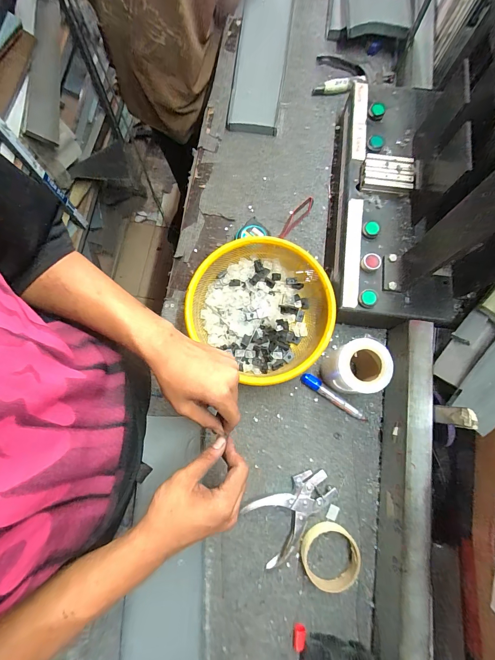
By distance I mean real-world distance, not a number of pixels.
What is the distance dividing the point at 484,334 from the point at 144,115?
4.070ft

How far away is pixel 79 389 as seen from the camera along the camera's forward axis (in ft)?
0.95

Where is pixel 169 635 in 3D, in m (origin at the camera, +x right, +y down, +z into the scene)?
(-0.117, 0.459, 0.451)

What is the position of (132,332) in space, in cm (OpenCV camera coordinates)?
(-13.6, 0.3, 35.4)

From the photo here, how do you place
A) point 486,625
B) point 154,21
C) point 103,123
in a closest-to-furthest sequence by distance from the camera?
1. point 486,625
2. point 154,21
3. point 103,123

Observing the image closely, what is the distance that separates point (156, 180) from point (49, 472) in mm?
1685

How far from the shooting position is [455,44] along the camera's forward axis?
51.5cm

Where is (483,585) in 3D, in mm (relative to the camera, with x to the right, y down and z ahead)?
(304, 329, 387)

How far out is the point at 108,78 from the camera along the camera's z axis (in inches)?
43.31

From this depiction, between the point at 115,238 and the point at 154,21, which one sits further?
the point at 115,238

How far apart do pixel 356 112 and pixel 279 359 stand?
459 millimetres

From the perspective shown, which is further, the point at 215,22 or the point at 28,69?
the point at 28,69

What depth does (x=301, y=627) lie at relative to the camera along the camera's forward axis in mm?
446

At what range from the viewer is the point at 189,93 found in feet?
2.57

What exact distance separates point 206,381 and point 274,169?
473mm

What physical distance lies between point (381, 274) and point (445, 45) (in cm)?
43.0

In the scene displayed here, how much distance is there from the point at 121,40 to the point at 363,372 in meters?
0.97

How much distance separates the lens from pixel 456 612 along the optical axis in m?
0.42

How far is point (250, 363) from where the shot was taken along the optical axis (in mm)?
500

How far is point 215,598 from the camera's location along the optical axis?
1.506ft

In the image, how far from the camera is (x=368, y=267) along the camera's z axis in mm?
475

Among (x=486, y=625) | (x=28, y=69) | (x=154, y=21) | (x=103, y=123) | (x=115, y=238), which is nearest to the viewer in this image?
(x=486, y=625)

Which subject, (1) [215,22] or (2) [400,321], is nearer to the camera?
(2) [400,321]
